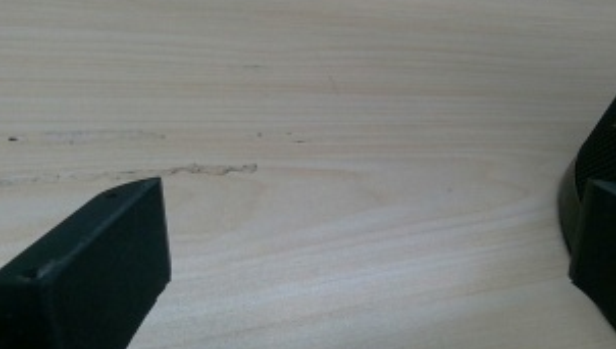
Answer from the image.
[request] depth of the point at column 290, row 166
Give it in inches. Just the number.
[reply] 8.0
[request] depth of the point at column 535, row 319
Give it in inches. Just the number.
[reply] 6.5
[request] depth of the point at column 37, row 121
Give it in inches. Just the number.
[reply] 7.8
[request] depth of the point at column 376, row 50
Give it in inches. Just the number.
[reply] 11.7
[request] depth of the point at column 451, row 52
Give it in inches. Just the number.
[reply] 12.4
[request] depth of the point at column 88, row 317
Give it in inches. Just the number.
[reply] 2.7
